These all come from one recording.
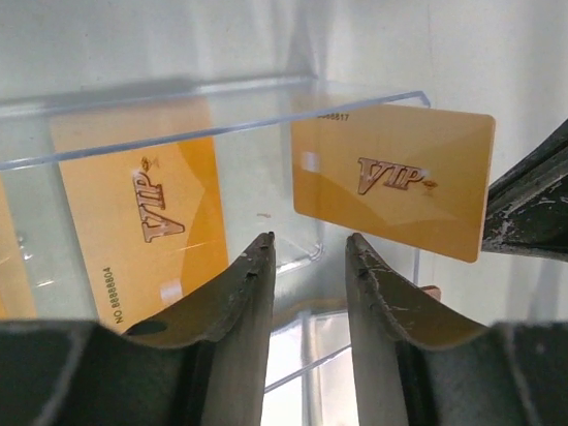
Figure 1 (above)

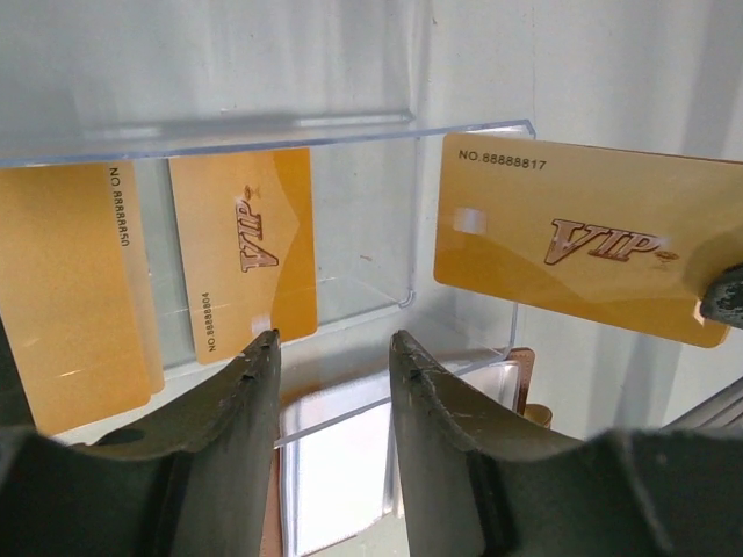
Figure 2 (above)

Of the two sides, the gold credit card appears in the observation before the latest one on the right.
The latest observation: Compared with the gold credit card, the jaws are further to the left in the image.
